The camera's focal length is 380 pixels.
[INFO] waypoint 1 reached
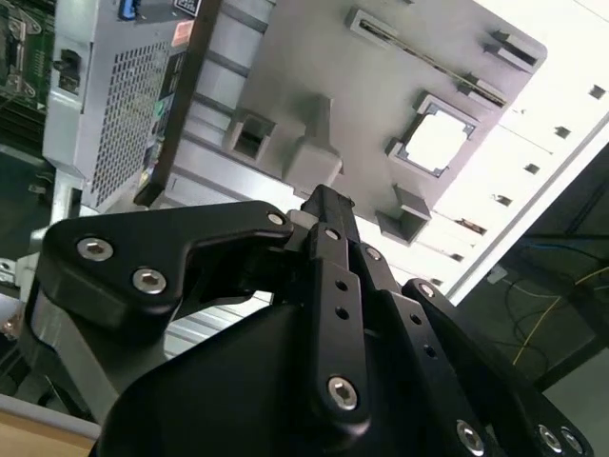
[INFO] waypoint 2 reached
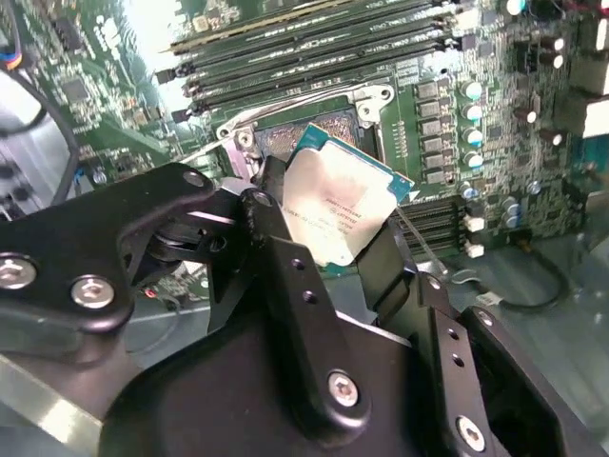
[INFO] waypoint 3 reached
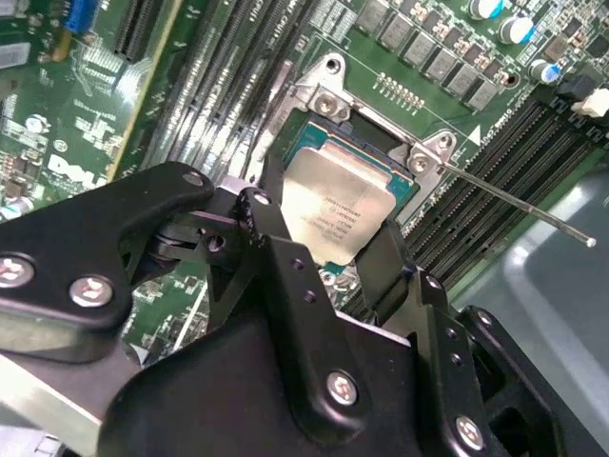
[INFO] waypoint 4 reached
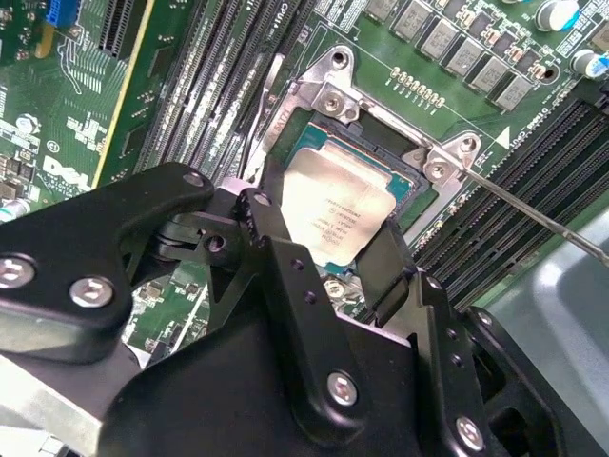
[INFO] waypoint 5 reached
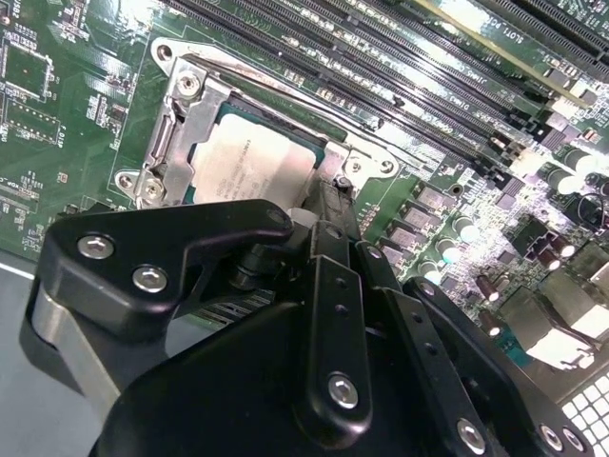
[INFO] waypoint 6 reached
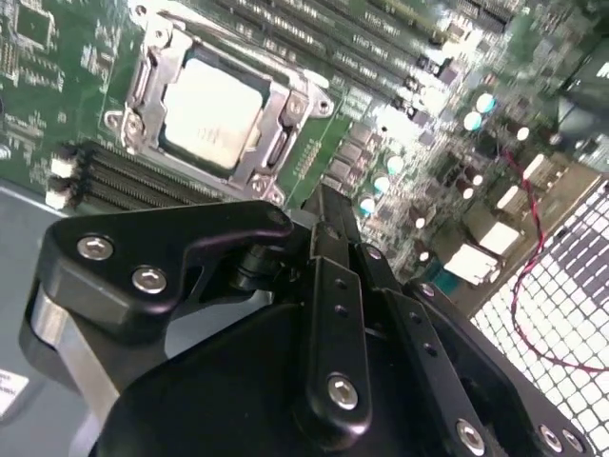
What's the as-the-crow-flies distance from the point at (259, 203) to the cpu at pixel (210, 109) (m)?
0.094 m.
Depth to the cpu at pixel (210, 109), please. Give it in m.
0.185 m.
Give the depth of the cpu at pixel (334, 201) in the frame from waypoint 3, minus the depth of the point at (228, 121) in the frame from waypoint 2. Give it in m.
-0.077 m.
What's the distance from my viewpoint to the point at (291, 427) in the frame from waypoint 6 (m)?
0.061 m.
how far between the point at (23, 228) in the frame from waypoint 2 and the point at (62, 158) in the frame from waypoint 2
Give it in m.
0.223 m.
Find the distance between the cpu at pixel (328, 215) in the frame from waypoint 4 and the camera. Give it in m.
0.147 m.
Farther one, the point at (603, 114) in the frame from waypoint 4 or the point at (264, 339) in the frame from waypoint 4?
The point at (603, 114) in the frame from waypoint 4.
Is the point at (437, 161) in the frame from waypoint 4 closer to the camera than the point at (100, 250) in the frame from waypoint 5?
No.
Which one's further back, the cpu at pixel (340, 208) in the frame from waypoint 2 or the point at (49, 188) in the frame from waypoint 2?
The point at (49, 188) in the frame from waypoint 2.
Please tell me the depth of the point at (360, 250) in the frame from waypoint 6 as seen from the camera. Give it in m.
0.122 m.
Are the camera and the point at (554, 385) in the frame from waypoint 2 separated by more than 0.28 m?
No.
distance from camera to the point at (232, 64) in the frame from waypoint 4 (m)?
0.131 m.
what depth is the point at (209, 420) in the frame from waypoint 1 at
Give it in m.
0.056 m.
